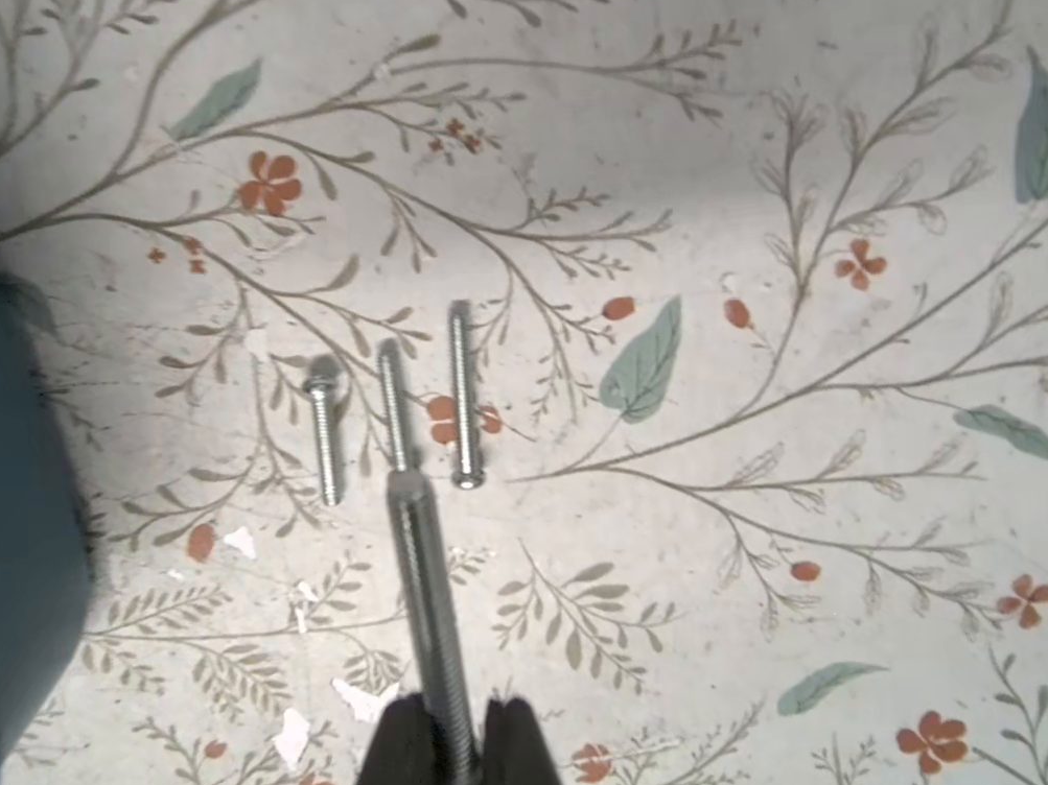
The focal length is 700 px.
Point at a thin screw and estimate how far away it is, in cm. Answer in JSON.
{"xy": [458, 311], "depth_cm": 18.7}
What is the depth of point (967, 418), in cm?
19.1
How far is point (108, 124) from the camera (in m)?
0.180
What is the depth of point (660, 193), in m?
0.182
